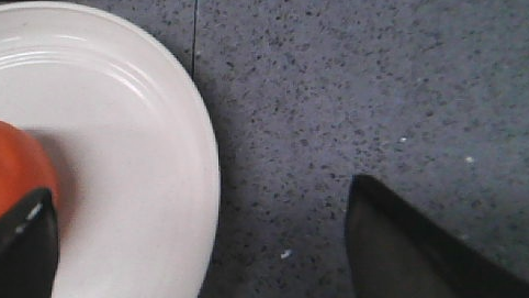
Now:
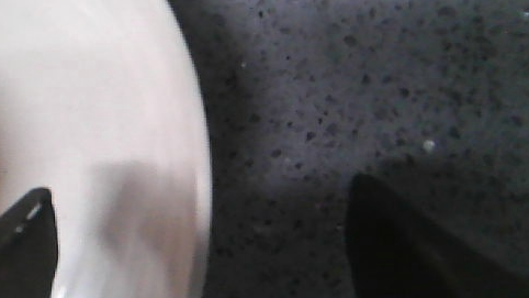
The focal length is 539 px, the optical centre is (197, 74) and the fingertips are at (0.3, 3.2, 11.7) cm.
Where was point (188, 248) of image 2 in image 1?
[198, 253]
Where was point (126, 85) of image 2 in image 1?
[168, 152]
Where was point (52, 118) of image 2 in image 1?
[118, 167]
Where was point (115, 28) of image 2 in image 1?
[167, 117]
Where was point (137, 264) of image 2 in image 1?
[163, 262]
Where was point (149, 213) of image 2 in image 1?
[173, 231]
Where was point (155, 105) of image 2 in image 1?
[186, 164]
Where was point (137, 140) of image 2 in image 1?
[171, 186]
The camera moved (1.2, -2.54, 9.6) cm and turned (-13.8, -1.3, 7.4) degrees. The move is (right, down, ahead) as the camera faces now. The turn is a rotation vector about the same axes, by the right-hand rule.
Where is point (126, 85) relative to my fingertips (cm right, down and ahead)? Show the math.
Same point in image 1: (168, 152)
Lens distortion: small
With the camera's turn undone = (168, 152) rotated by (13.8, 1.3, -7.4) degrees = (182, 24)
Disparity in y = 24 - 85 = -61 px
Pixels from centre = 24 - 74 = -50 px
Depth = (focal length * move down - pixels from centre * move ahead) / disparity = (539 * (-2.54) - (-50) * 9.6) / (-61) = (-1369.06 - (-480)) / (-61) = -889.06 / (-61) = 14.6 cm
Right of the camera = (x - centre x) * depth / focal length = (126 - 197) * 14.6 / 539 = -1.9 cm
Down from the camera = (y - centre y) * depth / focal length = (85 - 74) * 14.6 / 539 = 0.3 cm
Offset = (right, down, depth) - fingertips = (-1.9, 0.3, 14.6) - (0.3, 3.2, 11.7) = (-2.2, -2.9, 2.9) cm
Would closing now pinch that exact spot? no
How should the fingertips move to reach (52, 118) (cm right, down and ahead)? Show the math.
Same point in image 1: (118, 167)
Lens distortion: small
With the camera's turn undone = (118, 167) rotated by (13.8, 1.3, -7.4) degrees = (136, 45)
Disparity in x = 136 - 52 = 84 px
Pixels from centre = 136 - 197 = -61 px
Depth = (focal length * move right - pixels from centre * move ahead) / disparity = (539 * 1.2 - (-61) * 9.6) / 84 = (646.8 - (-585.6)) / 84 = 1232.4 / 84 = 14.7 cm
Right of the camera = (x - centre x) * depth / focal length = (52 - 197) * 14.7 / 539 = -4.0 cm
Down from the camera = (y - centre y) * depth / focal length = (118 - 74) * 14.7 / 539 = 1.2 cm
Offset = (right, down, depth) - fingertips = (-4.0, 1.2, 14.7) - (0.3, 3.2, 11.7) = (-4.3, -2.0, 3.0) cm
Would closing now pinch that exact spot? no
